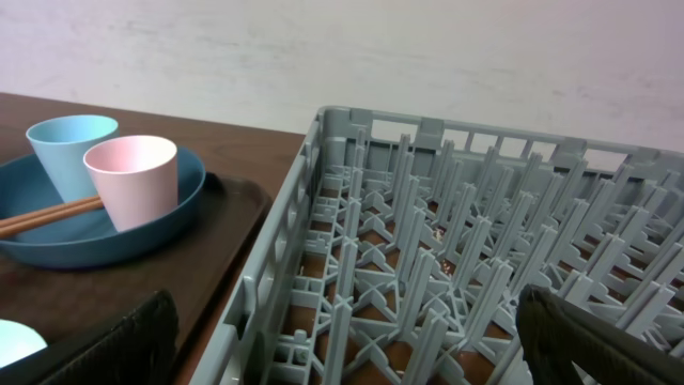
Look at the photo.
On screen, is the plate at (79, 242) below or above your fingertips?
above
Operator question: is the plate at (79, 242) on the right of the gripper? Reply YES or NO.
NO
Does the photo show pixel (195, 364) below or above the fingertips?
below
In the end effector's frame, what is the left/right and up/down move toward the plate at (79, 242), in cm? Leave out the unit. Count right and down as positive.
[-20.2, 7.5]
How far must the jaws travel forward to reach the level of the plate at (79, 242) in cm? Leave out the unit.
15.2
